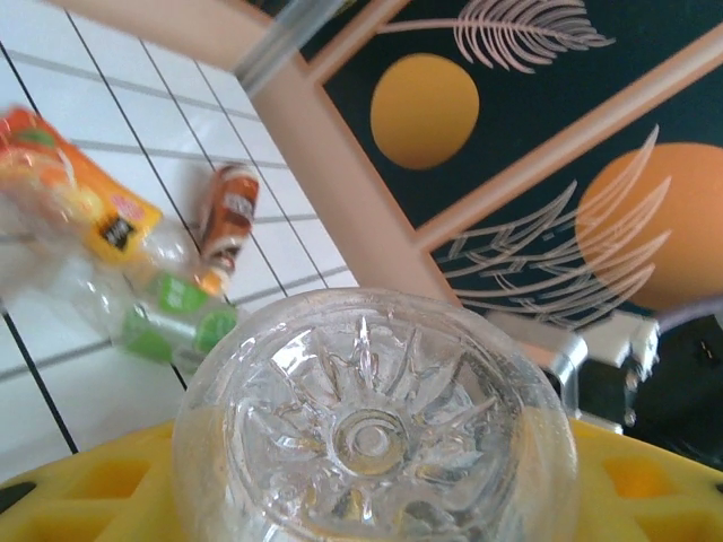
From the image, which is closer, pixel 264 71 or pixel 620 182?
pixel 620 182

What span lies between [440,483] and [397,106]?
733 mm

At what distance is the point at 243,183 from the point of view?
0.505 meters

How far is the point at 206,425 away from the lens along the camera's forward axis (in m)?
0.069

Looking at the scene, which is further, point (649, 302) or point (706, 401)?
point (649, 302)

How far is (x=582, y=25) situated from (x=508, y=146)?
0.181 m

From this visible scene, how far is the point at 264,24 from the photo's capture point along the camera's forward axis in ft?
2.445

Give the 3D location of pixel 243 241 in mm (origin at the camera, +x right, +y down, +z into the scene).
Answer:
(-125, -35, 481)

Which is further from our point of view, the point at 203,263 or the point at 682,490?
the point at 203,263

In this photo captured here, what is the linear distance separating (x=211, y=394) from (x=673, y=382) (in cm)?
22.6

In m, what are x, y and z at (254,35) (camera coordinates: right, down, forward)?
(-0.177, -0.403, 0.752)

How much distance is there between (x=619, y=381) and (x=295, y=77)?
77.1 cm

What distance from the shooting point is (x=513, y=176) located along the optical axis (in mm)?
678

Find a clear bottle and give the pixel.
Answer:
(372, 429)

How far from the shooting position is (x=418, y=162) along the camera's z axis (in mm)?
732

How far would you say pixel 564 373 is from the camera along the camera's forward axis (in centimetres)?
15.6

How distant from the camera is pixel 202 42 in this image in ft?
2.282

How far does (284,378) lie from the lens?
0.252 ft
